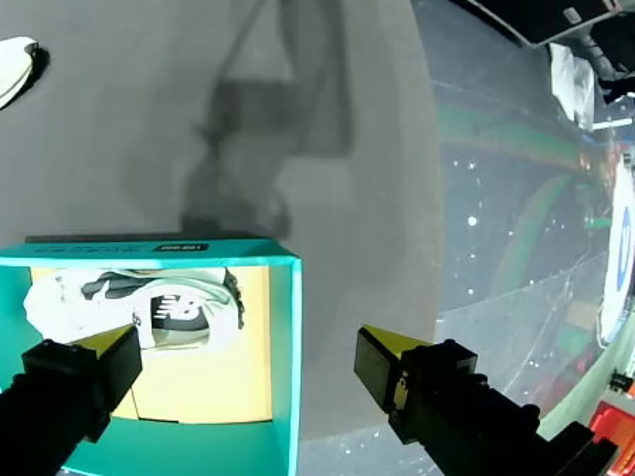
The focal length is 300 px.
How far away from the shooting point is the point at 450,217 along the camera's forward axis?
1.366 m

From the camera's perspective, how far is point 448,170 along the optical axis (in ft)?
4.423

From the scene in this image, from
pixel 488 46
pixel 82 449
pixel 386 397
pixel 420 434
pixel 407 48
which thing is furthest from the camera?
pixel 488 46

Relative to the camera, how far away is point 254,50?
1.160 ft

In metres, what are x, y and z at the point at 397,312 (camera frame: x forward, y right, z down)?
(0.458, 0.130, 0.117)

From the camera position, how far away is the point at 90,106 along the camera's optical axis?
0.293 meters

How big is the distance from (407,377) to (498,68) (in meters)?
2.149

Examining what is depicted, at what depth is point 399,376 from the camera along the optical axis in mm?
88

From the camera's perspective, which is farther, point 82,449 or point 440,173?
point 440,173

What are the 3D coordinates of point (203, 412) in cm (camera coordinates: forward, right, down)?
(37.2, -15.8, 26.7)

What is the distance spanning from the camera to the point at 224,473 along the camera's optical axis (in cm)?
28.3

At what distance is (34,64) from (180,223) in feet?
1.183

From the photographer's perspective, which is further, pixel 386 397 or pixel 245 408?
pixel 245 408

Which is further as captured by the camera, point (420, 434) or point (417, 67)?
point (417, 67)

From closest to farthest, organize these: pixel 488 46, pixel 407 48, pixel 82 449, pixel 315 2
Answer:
pixel 82 449 → pixel 315 2 → pixel 407 48 → pixel 488 46

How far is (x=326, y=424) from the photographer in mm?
444

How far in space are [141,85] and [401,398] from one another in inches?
16.93

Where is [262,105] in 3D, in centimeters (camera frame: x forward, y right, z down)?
(36.6, -6.8, -17.6)

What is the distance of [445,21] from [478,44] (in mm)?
279

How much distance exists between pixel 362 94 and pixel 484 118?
1440mm

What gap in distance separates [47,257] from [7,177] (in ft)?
0.788

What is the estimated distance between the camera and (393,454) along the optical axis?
970 millimetres

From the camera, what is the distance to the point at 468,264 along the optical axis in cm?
143.6
